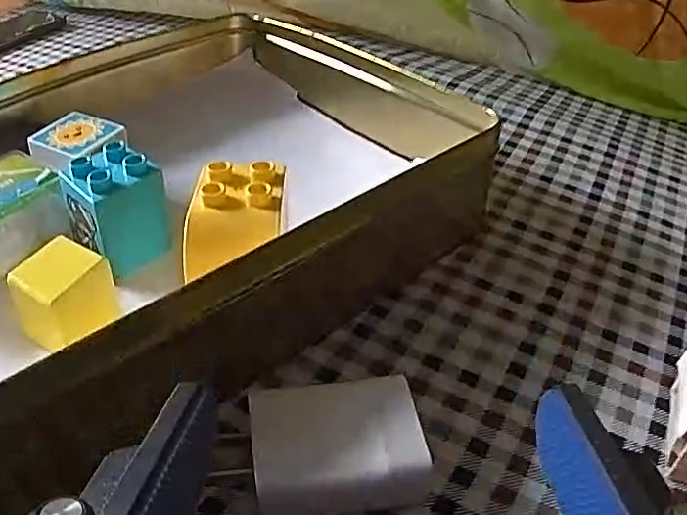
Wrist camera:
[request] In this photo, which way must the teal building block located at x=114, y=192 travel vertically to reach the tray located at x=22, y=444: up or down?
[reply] down
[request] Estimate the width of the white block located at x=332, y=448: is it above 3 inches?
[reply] no
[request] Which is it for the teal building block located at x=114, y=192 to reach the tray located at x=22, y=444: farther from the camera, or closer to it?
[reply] closer
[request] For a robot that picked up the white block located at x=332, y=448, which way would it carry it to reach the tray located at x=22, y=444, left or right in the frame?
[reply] left
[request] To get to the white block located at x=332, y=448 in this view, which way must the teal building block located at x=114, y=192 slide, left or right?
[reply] right
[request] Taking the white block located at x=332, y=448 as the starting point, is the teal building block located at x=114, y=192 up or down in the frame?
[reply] up
